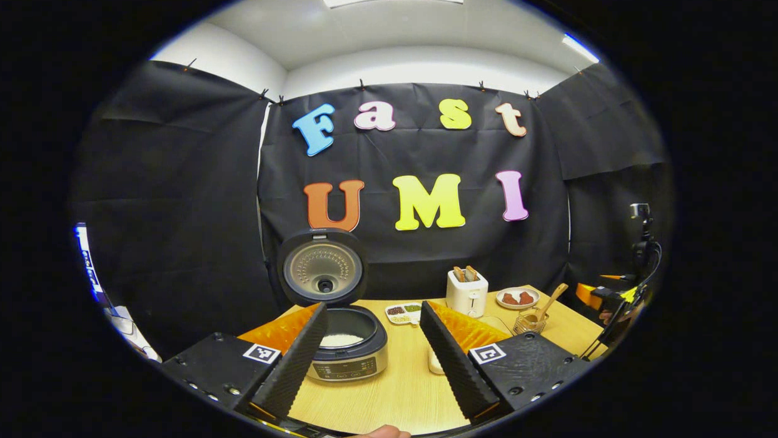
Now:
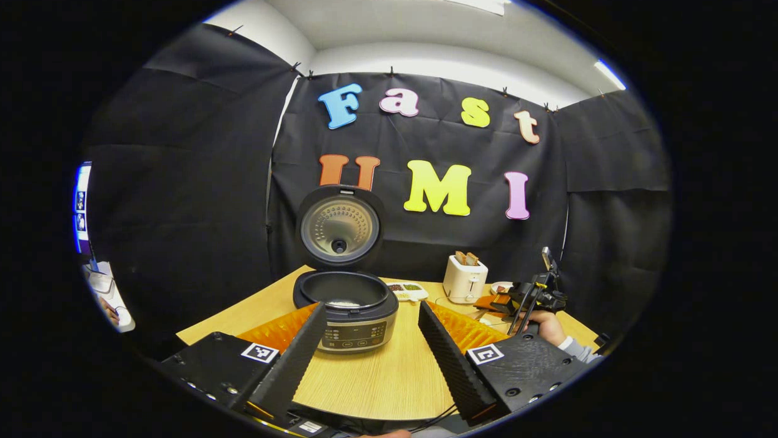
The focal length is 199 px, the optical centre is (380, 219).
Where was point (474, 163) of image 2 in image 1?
[463, 169]
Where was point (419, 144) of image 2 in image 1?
[402, 158]
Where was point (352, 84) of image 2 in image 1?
[323, 105]
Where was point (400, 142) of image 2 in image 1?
[382, 160]
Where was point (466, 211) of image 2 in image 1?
[461, 221]
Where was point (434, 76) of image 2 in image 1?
[407, 81]
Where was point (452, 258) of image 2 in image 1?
[451, 274]
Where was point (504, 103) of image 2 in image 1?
[483, 99]
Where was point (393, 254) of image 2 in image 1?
[393, 276]
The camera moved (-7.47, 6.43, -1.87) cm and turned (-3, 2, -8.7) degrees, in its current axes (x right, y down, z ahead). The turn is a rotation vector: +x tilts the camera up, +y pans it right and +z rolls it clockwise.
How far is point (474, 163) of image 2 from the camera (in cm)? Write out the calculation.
In image 1: (463, 169)
Lens distortion: too large to triangulate
Estimated depth ≈ 90.0 cm
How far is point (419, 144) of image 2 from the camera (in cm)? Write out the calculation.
In image 1: (402, 158)
Lens distortion: too large to triangulate
Estimated depth ≈ 92.5 cm
